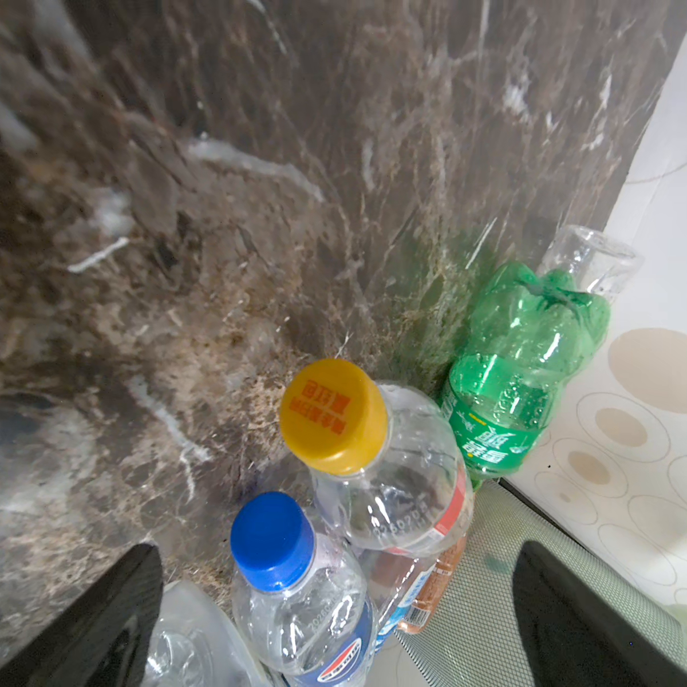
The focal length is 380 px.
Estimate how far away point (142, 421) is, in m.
0.109
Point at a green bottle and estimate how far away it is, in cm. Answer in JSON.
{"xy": [538, 318], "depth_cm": 18.1}
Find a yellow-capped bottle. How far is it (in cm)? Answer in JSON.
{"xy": [370, 435], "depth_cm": 10.7}
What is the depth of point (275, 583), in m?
0.145
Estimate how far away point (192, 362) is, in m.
0.110
